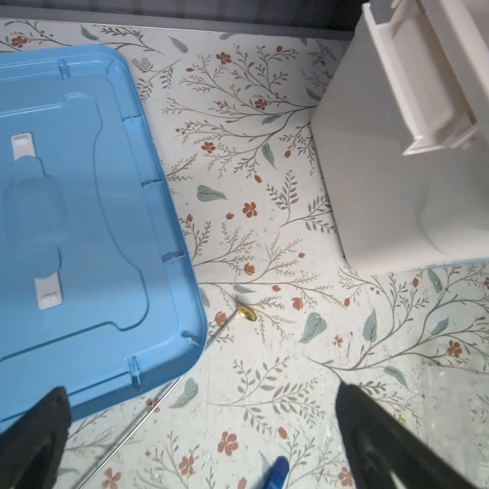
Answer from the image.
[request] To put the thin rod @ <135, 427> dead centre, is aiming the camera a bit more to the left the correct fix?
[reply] yes
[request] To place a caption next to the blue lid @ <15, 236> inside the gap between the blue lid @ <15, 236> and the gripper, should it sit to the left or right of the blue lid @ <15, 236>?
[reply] right
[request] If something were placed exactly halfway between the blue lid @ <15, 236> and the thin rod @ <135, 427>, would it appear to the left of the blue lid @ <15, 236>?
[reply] no
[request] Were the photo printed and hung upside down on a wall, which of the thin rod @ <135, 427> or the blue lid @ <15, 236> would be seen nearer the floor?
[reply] the blue lid
